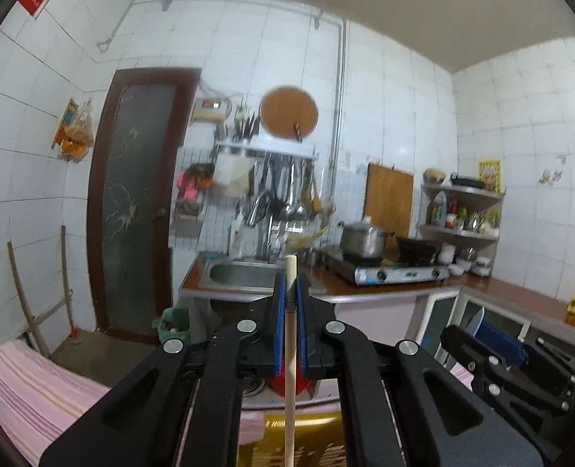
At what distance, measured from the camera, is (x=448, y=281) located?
3.922ft

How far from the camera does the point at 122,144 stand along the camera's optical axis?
1131 millimetres

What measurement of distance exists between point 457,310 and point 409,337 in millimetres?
370

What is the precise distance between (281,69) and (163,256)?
1.405 meters

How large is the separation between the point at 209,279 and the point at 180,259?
1.668 ft

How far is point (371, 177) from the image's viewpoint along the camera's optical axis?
4.909 ft

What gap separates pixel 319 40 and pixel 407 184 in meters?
1.273

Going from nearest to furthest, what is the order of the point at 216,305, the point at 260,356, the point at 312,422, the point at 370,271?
the point at 260,356 → the point at 312,422 → the point at 216,305 → the point at 370,271

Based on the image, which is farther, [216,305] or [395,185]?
[395,185]

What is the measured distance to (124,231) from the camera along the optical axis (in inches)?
48.06

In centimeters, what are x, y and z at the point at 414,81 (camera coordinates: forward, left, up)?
(151.4, -110.9, 132.0)

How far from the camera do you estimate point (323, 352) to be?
0.070 meters

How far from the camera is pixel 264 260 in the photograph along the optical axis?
4.329 feet

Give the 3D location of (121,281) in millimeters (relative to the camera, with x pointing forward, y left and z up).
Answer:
(1258, 1105, -334)

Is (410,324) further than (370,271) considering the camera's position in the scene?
Yes

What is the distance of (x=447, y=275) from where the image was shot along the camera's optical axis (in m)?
1.171

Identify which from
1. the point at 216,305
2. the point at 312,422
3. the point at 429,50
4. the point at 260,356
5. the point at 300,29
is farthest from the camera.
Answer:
the point at 429,50

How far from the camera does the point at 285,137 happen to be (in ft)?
4.361

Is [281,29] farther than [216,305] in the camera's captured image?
Yes

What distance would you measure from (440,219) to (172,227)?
182.9 centimetres

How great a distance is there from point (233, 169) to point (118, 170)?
2.569 feet

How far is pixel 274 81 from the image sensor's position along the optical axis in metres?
1.272

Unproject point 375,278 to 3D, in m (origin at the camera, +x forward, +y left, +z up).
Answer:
(1.023, -0.403, -0.212)
